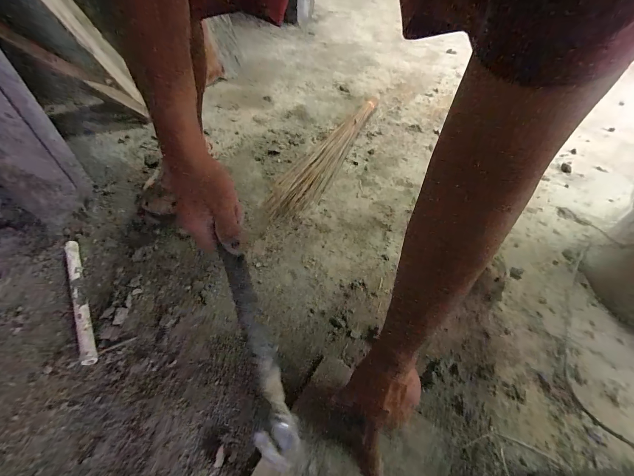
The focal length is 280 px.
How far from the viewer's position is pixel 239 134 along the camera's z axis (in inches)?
37.30

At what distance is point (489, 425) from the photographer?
0.430 m

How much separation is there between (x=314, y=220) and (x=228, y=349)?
1.144 feet

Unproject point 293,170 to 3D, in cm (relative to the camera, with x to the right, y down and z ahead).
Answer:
(-6.6, -19.4, 80.2)

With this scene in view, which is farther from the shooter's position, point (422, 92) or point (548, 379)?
point (422, 92)

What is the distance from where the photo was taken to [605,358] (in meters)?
0.516

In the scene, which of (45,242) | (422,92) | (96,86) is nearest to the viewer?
(45,242)

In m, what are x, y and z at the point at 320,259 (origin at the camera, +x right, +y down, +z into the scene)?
(0.007, 0.048, 0.618)

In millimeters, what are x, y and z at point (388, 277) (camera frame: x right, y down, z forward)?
(151, 83, 595)

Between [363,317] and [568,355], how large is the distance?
1.226 ft

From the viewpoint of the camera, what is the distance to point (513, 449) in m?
0.409

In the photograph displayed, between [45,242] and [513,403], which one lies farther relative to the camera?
[45,242]

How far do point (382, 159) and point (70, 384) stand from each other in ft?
2.894

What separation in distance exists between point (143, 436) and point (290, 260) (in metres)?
0.368

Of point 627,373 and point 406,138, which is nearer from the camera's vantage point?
point 627,373

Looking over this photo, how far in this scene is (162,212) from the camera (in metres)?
0.655

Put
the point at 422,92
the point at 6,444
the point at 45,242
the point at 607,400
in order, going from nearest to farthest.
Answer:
1. the point at 6,444
2. the point at 607,400
3. the point at 45,242
4. the point at 422,92

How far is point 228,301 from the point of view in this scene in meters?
0.540

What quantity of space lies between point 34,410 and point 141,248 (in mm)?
306

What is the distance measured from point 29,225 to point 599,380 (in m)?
1.152

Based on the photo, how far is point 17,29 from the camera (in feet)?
2.319

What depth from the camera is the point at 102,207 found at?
0.683m

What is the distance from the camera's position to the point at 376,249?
25.25 inches
